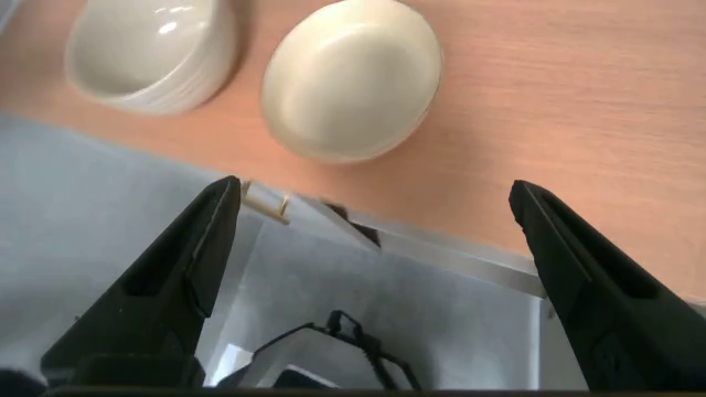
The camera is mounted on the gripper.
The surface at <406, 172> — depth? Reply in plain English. Relative to the camera, the surface at <406, 172> sits at a depth of 242 millimetres.
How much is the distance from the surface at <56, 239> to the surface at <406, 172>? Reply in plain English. Measured in 3D, the distance from the surface at <56, 239> to the surface at <406, 172> is 674 millimetres.
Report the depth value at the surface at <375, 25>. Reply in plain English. The camera sees the surface at <375, 25> at a depth of 277 millimetres.
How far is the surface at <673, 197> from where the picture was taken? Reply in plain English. The surface at <673, 197> is at a depth of 186 millimetres.
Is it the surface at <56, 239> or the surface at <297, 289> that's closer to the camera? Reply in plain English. Out of the surface at <56, 239> and the surface at <297, 289>, closest to the camera is the surface at <56, 239>.
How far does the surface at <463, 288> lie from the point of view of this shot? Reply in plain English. From the look of it, the surface at <463, 288> is 942 millimetres from the camera.
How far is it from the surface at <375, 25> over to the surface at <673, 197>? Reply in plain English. The surface at <375, 25> and the surface at <673, 197> sit about 219 millimetres from each other.
